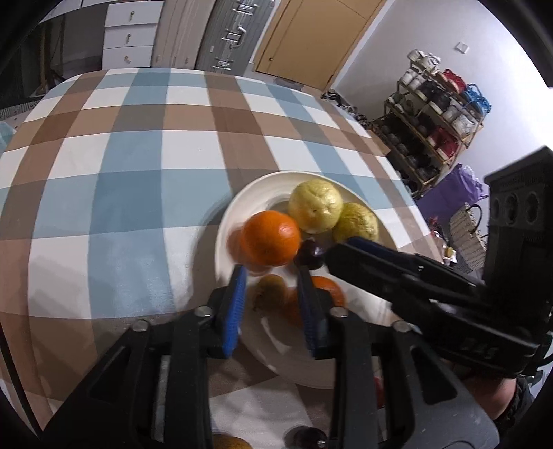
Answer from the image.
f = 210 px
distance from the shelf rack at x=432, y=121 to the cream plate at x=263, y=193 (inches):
64.0
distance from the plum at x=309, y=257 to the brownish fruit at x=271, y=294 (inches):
1.6
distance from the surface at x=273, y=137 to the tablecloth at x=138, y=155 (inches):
6.9
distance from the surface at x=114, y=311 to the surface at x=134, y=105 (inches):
9.9
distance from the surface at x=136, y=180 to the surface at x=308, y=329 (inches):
7.1
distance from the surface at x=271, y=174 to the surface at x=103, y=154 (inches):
6.9
